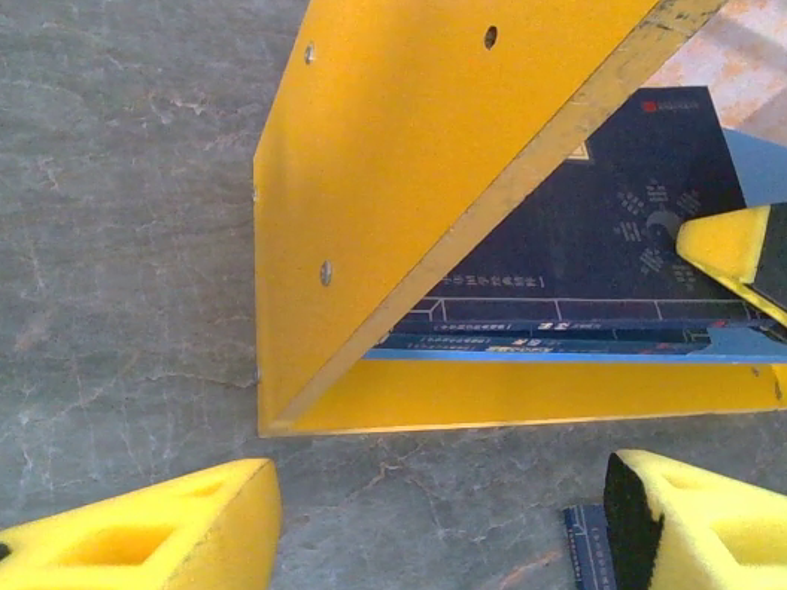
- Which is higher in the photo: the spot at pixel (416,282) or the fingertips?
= the spot at pixel (416,282)
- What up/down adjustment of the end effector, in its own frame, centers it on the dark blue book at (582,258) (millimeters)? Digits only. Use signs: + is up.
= -36
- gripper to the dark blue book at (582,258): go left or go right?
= right
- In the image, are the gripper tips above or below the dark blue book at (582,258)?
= below
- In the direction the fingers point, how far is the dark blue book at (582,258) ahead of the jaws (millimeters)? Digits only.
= 162
